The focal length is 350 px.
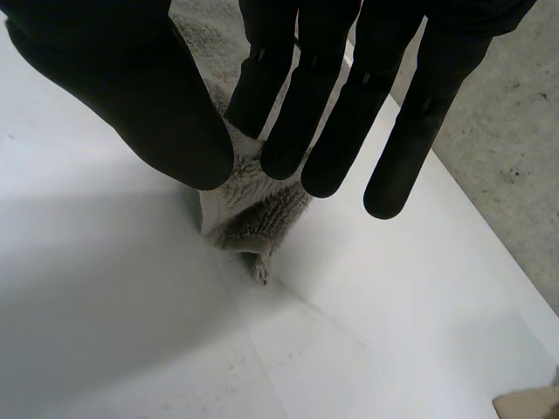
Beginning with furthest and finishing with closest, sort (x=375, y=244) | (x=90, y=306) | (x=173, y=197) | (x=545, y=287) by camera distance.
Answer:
(x=545, y=287), (x=375, y=244), (x=173, y=197), (x=90, y=306)

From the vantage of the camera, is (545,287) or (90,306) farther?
(545,287)

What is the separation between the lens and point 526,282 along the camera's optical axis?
495mm

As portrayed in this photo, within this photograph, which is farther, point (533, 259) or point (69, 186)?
point (533, 259)

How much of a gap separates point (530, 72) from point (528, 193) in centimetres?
18.0

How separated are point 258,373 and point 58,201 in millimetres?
111

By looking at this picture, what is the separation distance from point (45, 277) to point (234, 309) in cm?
7.6

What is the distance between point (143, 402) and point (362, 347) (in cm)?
12.1

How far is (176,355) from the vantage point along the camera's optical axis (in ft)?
0.436

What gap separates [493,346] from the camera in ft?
0.962

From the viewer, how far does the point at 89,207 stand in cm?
14.8

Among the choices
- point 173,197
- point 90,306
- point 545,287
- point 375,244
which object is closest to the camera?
point 90,306

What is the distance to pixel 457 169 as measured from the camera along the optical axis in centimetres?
58.3

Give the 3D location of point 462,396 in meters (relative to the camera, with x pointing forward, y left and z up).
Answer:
(0.223, -0.122, -0.125)

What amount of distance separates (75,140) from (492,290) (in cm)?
41.2

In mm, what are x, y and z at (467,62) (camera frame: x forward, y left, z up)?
(111, -62, 47)

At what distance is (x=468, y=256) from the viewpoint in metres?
0.389

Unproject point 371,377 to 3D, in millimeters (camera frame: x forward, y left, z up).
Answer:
(183, -51, -92)

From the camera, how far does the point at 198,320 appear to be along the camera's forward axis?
14.6 centimetres

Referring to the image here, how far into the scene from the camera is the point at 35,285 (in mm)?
121

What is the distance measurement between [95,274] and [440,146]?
60.0 centimetres

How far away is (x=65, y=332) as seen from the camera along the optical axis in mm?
117

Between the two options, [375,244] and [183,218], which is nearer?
[183,218]
